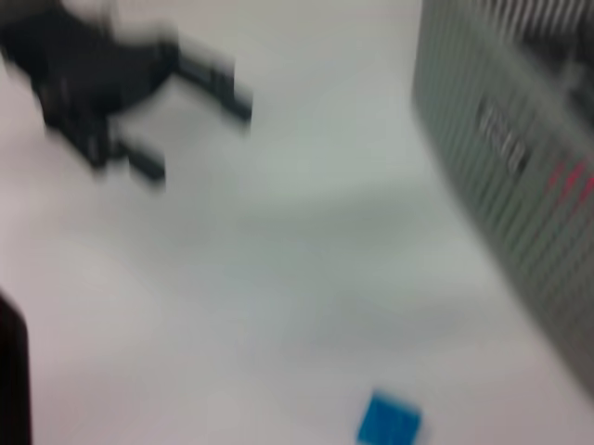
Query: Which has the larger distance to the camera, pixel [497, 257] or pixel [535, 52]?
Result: pixel [535, 52]
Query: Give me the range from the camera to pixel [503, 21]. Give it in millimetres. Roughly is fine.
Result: 494 mm
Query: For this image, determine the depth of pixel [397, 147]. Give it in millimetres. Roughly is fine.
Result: 497 mm
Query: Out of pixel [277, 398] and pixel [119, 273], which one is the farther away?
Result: pixel [119, 273]
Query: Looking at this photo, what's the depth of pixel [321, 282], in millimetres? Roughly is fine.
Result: 415 mm
